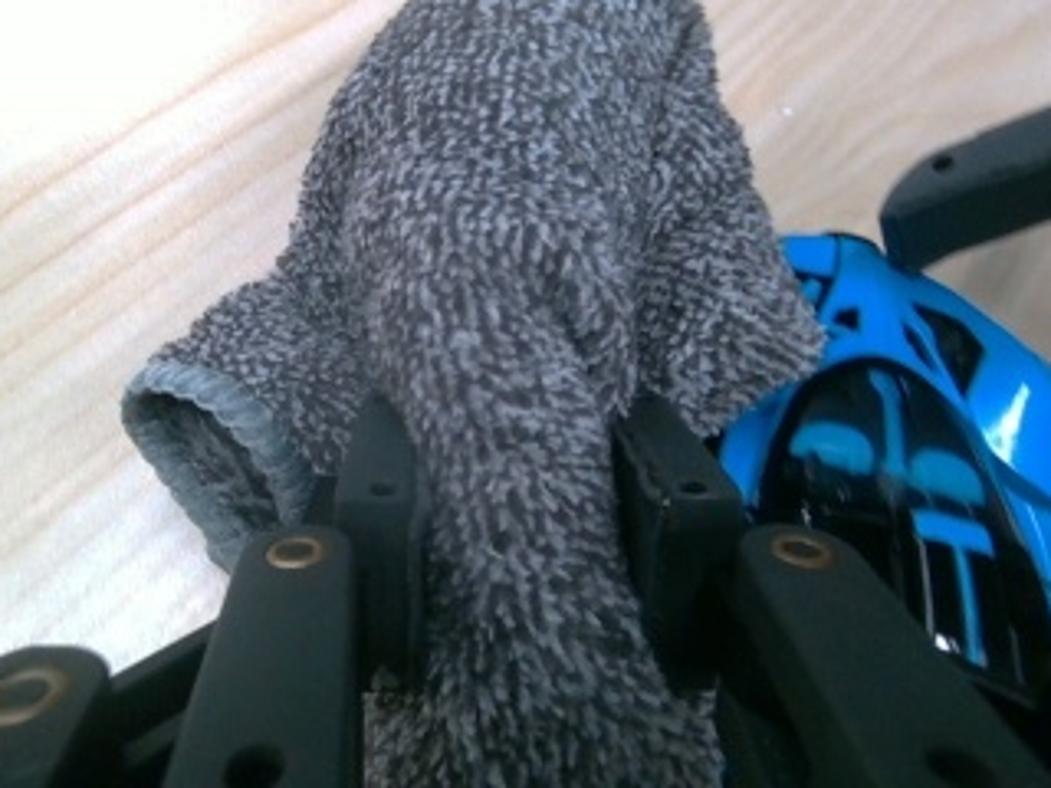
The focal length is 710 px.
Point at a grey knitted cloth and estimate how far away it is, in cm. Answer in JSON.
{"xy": [517, 247], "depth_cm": 7.8}
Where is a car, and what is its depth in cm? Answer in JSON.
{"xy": [927, 428], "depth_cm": 11.2}
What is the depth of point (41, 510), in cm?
11.7
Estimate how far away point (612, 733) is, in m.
0.068
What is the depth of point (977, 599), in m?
0.090
